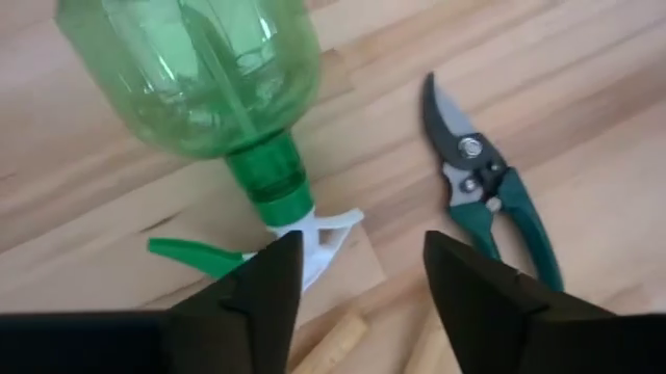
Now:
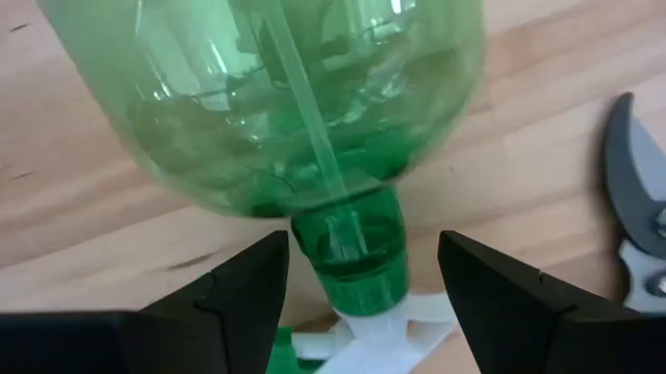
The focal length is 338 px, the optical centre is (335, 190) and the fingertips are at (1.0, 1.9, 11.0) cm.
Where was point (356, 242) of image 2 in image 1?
[270, 171]
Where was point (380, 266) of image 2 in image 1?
[289, 188]
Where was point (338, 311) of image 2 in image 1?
[268, 226]
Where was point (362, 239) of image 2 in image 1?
[273, 168]
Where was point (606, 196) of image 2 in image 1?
[430, 138]
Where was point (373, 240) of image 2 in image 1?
[280, 168]
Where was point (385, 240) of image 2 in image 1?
[288, 167]
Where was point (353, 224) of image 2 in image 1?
[266, 159]
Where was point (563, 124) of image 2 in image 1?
[399, 95]
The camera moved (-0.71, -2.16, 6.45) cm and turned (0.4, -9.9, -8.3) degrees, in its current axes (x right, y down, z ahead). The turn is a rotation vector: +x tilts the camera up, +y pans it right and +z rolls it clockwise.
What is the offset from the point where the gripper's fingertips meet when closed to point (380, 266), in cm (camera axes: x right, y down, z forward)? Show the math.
In image 1: (289, 188)
Lens distortion: small
Without the rotation = (289, 188) rotated by (-0.4, 9.9, 8.3) degrees = (348, 188)
Disparity in y = 188 - 266 = -78 px
Pixels from centre = 188 - 190 = -2 px
Depth = (focal length * move down - pixels from centre * move ahead) / disparity = (338 * (-2.16) - (-2) * 6.45) / (-78) = (-730.08 - (-12.9)) / (-78) = -717.18 / (-78) = 9.2 cm
Right of the camera = (x - centre x) * depth / focal length = (380 - 335) * 9.2 / 338 = 1.2 cm
Down from the camera = (y - centre y) * depth / focal length = (266 - 190) * 9.2 / 338 = 2.1 cm
Offset = (right, down, depth) - fingertips = (1.2, 2.1, 9.2) - (1.0, 1.9, 11.0) = (0.2, 0.2, -1.8) cm
Would the fingertips close on that exact spot? yes
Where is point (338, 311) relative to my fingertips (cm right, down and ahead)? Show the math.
In image 1: (268, 226)
Lens distortion: small
Without the rotation = (268, 226) rotated by (-0.4, 9.9, 8.3) degrees = (322, 222)
Disparity in y = 222 - 311 = -89 px
Pixels from centre = 222 - 190 = 32 px
Depth = (focal length * move down - pixels from centre * move ahead) / disparity = (338 * (-2.16) - 32 * 6.45) / (-89) = (-730.08 - 206.4) / (-89) = -936.48 / (-89) = 10.5 cm
Right of the camera = (x - centre x) * depth / focal length = (338 - 335) * 10.5 / 338 = 0.1 cm
Down from the camera = (y - centre y) * depth / focal length = (311 - 190) * 10.5 / 338 = 3.8 cm
Offset = (right, down, depth) - fingertips = (0.1, 3.8, 10.5) - (1.0, 1.9, 11.0) = (-0.9, 1.9, -0.5) cm
Would the fingertips close on that exact spot? maybe
